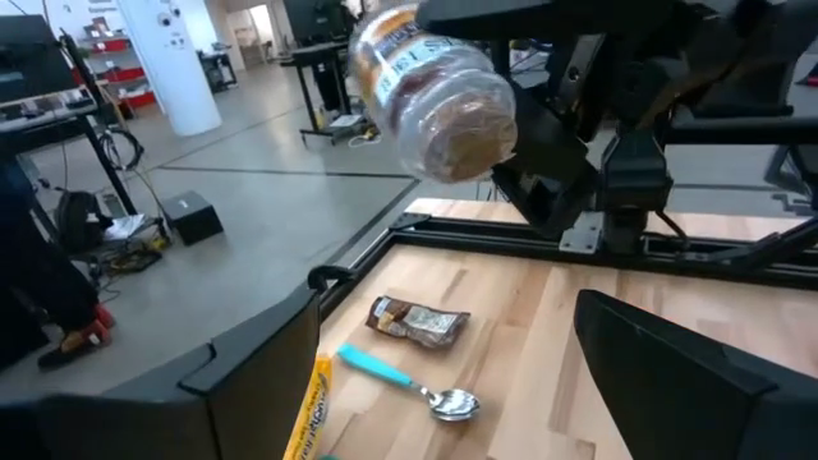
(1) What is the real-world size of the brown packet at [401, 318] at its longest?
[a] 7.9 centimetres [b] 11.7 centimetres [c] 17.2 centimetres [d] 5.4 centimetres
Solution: [b] 11.7 centimetres
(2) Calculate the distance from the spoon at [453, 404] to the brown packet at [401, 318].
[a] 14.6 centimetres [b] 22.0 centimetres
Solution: [a] 14.6 centimetres
